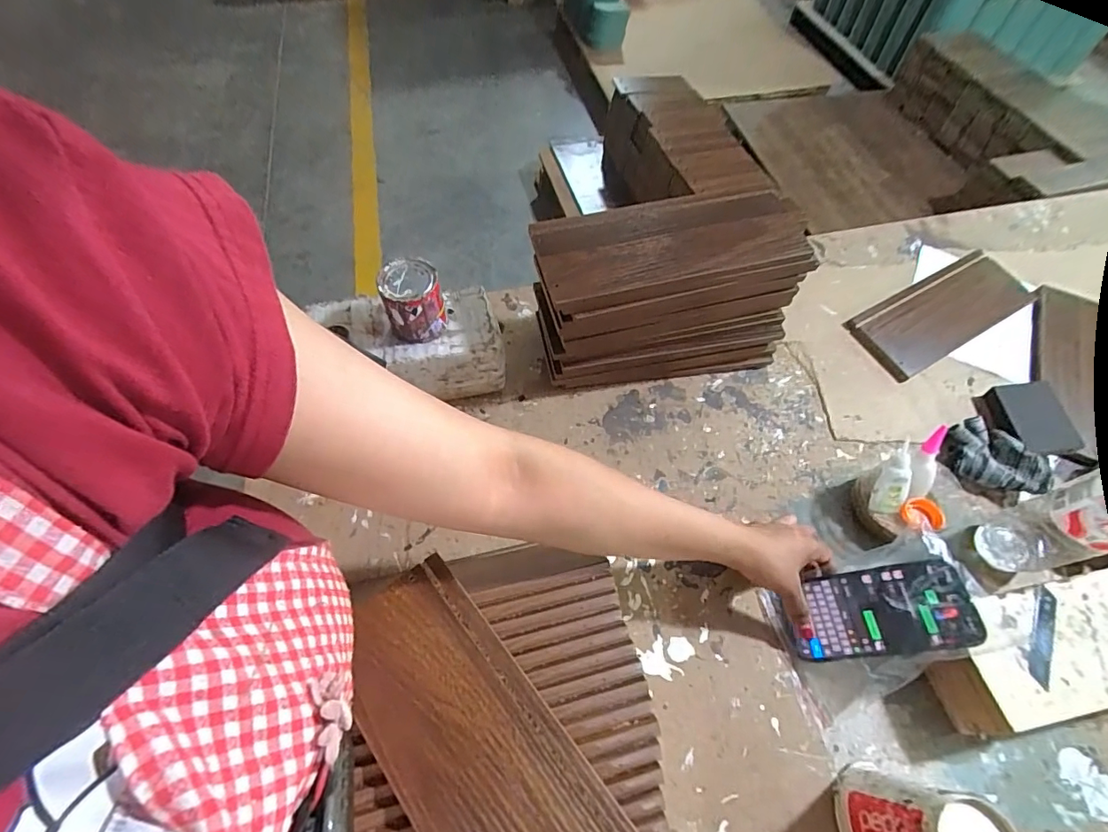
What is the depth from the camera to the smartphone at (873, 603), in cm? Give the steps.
Edge pixels: (784, 623), (973, 602)
Real span across the line of sight: about 19.3 cm
Span in the image = sqrt((973 - 784)^2 + (623 - 602)^2) = 190 px
Focal length: about 490 px
Distance = focal length * real span / span in the image = 490 * 19.3 / 190 = 49.8 cm
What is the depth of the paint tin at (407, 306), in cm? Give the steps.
Edge pixels: (411, 258), (411, 343)
Real span across the line of sight: about 9.5 cm
Span in the image = 343 - 258 = 85 px
Distance = focal length * real span / span in the image = 490 * 9.5 / 85 = 54.8 cm
